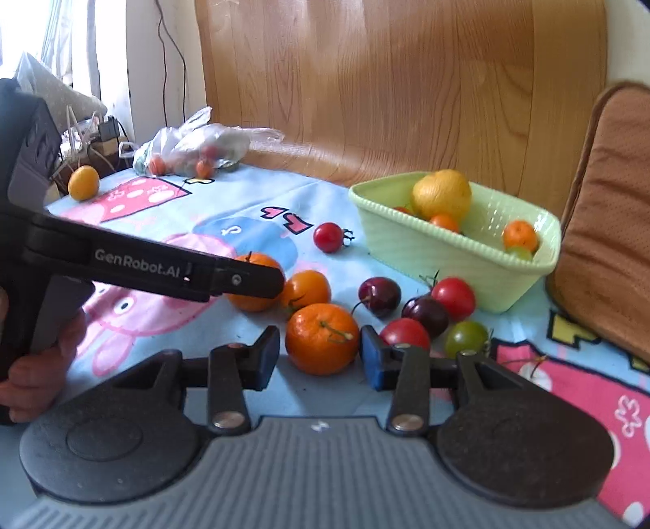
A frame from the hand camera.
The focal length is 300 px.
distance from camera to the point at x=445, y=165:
36cm
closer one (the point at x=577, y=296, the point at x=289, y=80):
The point at x=577, y=296
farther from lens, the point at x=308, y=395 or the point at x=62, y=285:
The point at x=308, y=395
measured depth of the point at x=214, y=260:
13cm
